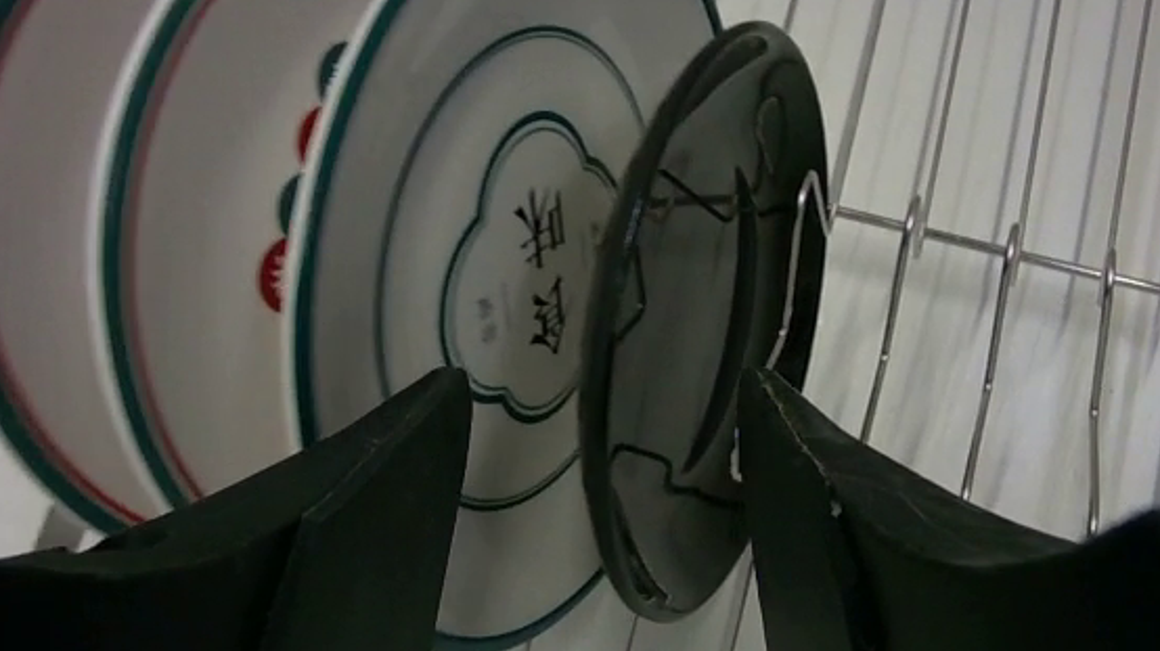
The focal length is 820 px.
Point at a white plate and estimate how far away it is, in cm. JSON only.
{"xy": [509, 61], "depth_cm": 17.3}
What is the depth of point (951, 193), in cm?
29.4
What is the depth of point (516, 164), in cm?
18.3
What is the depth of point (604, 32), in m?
0.202
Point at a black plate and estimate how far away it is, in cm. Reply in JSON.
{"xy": [687, 298], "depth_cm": 18.2}
